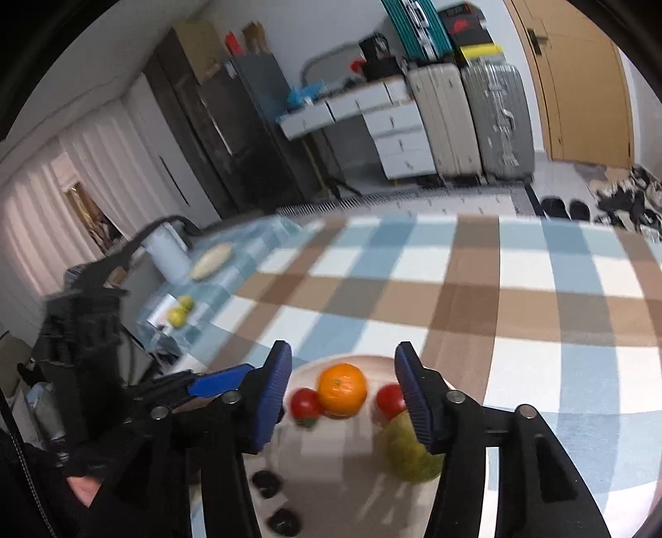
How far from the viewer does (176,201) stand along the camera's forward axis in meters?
2.848

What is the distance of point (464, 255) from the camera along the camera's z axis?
287 millimetres

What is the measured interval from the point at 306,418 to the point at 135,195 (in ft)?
11.998

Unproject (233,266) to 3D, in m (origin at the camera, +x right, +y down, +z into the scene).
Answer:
(-0.345, -0.064, 0.753)

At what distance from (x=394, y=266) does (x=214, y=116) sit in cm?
234.5

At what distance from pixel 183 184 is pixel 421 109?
2.883 metres

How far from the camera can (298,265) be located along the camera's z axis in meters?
0.415

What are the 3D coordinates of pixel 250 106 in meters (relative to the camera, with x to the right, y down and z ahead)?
(-0.708, -1.390, 1.499)

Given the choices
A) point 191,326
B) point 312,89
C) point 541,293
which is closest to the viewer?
point 541,293

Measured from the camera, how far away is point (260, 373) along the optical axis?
8.9 centimetres

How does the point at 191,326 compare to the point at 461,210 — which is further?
the point at 461,210

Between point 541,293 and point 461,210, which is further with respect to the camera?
point 461,210

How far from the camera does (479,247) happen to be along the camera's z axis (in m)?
0.287

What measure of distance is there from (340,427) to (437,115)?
158.8 centimetres

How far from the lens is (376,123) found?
1.363 m

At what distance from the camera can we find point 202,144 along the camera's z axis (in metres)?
2.034

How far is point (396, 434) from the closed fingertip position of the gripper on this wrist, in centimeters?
6.0

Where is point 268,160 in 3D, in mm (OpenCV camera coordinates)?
(-608, -1037, 1852)

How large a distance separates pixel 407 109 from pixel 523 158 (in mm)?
758

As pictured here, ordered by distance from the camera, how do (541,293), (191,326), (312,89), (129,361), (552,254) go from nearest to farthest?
(541,293) < (552,254) < (191,326) < (129,361) < (312,89)

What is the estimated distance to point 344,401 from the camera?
0.576 ft

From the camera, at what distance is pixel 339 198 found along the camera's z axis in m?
1.938

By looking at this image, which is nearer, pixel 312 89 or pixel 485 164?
pixel 485 164

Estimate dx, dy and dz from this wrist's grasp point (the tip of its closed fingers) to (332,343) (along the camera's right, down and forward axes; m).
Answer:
(-0.012, 0.024, 0.137)

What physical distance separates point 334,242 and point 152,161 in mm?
3629

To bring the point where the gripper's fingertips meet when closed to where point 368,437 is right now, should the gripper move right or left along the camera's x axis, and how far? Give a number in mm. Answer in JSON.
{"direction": "right", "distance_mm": 19}

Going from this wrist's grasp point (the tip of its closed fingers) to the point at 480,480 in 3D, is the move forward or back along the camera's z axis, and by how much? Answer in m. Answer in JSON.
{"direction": "back", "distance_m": 0.089}
